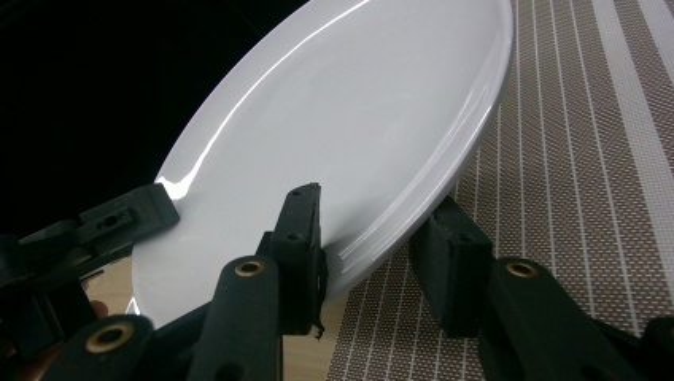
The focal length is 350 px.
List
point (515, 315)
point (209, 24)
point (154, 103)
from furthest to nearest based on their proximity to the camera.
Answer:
point (209, 24) → point (154, 103) → point (515, 315)

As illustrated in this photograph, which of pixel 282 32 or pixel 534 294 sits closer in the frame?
pixel 534 294

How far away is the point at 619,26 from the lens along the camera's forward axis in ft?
0.74

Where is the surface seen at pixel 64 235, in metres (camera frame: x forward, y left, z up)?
(0.158, 0.126, -0.021)

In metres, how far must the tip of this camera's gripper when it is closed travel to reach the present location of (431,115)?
0.04

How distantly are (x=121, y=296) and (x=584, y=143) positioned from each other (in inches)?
19.42

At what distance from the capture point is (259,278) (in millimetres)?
65

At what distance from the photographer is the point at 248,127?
221 millimetres

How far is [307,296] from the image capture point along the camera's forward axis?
74 millimetres

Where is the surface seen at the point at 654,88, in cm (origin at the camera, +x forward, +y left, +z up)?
(18.6, -17.2, 5.5)

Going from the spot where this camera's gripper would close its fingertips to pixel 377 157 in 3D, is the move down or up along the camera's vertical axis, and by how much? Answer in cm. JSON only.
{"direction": "up", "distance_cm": 1.9}

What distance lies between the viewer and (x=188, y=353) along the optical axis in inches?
2.45

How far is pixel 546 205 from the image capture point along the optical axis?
18.2 centimetres

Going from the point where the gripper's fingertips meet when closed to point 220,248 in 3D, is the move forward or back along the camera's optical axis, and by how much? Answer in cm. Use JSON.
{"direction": "forward", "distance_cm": 5.8}

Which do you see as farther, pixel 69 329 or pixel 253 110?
pixel 253 110

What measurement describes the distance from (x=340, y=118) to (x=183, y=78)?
4.654ft

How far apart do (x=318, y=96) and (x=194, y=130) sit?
0.10 metres

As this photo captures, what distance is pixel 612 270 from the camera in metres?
0.15

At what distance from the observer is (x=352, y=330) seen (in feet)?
0.68

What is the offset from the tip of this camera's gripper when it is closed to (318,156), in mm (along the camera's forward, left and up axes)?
(58, 18, 23)

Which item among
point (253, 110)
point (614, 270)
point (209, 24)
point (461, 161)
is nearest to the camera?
point (461, 161)

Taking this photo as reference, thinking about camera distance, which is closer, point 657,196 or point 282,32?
point 657,196

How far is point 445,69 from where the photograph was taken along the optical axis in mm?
121

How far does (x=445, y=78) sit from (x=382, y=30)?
7.3cm

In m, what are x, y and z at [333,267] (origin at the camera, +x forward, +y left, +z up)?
(0.090, 0.001, -0.020)

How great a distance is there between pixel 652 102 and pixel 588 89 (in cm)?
3.5

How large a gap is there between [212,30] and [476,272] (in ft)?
5.41
